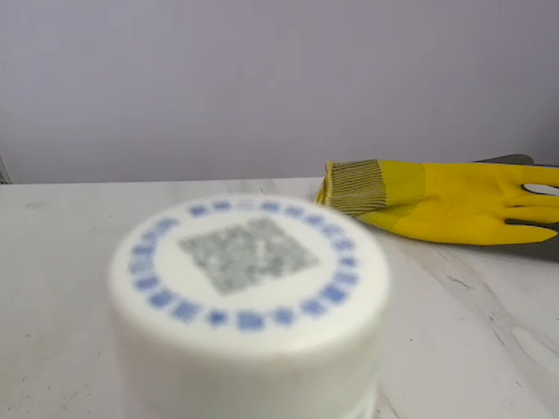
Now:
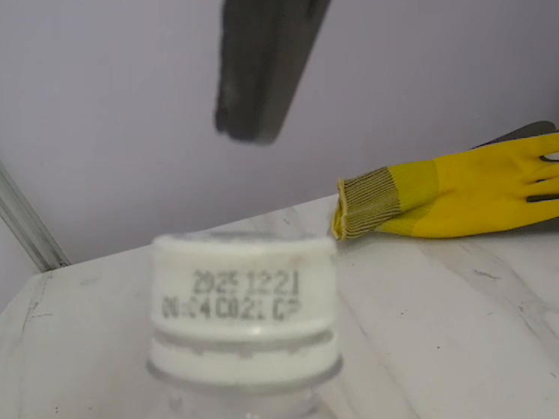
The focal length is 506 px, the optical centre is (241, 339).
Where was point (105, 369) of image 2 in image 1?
[49, 298]
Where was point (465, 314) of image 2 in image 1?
[439, 314]
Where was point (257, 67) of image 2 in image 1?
moved
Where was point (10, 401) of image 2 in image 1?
out of view
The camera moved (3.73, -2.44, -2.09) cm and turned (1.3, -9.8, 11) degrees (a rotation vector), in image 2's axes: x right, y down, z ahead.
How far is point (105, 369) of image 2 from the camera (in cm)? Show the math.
Same point in image 1: (49, 298)
Lens distortion: small
Corrected for the turn = (49, 298) rotated by (-1.3, 9.8, -11) degrees = (140, 339)
Disparity in x = 140 - 105 = 35 px
Pixels from centre = 140 - 241 = -101 px
Depth = (focal length × move right - pixels from centre × move ahead) / disparity = (506 × 3.73 - (-101) × (-2.09)) / 35 = (1887.38 - 211.09) / 35 = 1676.29 / 35 = 47.9 cm
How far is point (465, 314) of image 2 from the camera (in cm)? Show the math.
Same point in image 1: (439, 314)
Lens distortion: small
Corrected for the turn = (439, 314) rotated by (-1.3, 9.8, -11) degrees = (538, 275)
Disparity in x = 538 - 465 = 73 px
Pixels from centre = 538 - 241 = 297 px
Depth = (focal length × move right - pixels from centre × move ahead) / disparity = (506 × 3.73 - 297 × (-2.09)) / 73 = (1887.38 - (-620.73)) / 73 = 2508.11 / 73 = 34.4 cm
